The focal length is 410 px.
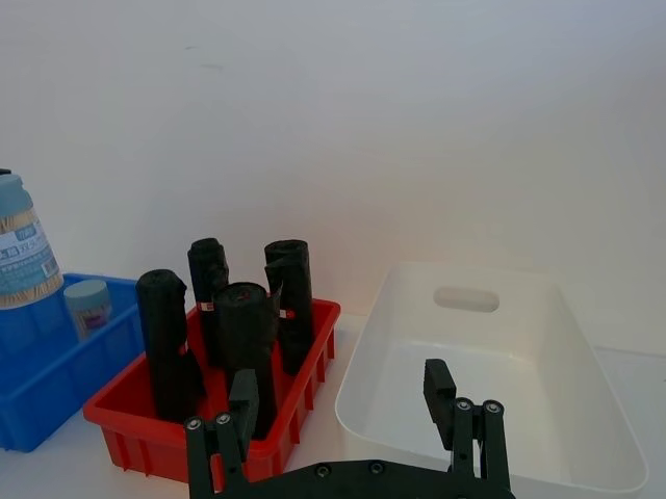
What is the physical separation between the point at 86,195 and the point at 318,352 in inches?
20.33

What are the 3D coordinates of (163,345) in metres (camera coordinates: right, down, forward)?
(-0.155, 0.089, 0.377)

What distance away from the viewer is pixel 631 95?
0.431 meters

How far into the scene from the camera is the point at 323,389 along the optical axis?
1.562 feet

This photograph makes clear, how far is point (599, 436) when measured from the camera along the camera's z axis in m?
0.305

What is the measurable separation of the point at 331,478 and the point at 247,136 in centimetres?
52.2

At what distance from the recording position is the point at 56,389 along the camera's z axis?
0.411 meters

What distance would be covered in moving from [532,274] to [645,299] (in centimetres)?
15.7

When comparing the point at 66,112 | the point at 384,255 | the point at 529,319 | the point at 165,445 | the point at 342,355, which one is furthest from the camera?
the point at 66,112

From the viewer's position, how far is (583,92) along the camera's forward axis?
0.442 m

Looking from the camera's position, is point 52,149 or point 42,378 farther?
point 52,149

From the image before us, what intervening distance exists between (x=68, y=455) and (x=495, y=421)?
0.425 meters

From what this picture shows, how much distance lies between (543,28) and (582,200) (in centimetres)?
19.7

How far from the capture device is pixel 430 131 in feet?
1.644

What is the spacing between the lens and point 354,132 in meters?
0.528

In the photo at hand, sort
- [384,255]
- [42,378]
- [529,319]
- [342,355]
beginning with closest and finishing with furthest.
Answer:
[42,378] → [529,319] → [342,355] → [384,255]

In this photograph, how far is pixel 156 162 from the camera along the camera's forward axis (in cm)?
62.6

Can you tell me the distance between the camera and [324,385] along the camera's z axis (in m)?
0.481

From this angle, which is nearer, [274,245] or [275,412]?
[275,412]

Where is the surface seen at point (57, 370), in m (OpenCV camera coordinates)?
(-0.275, 0.121, 0.407)

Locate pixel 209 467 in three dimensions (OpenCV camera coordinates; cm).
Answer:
(-3.8, 6.8, 12.7)

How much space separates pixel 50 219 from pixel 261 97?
0.476 meters

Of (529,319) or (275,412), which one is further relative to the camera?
(529,319)
